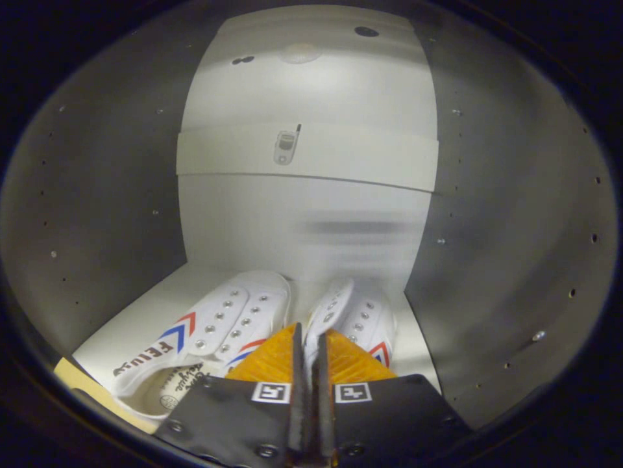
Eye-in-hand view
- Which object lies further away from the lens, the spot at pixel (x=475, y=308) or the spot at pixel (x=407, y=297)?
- The spot at pixel (x=407, y=297), it's more distant.
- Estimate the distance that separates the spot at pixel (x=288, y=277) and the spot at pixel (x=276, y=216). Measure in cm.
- 9.8cm
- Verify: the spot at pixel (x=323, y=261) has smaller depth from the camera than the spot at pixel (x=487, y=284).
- No.
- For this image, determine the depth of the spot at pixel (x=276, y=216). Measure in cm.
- The spot at pixel (x=276, y=216) sits about 25.8cm away.
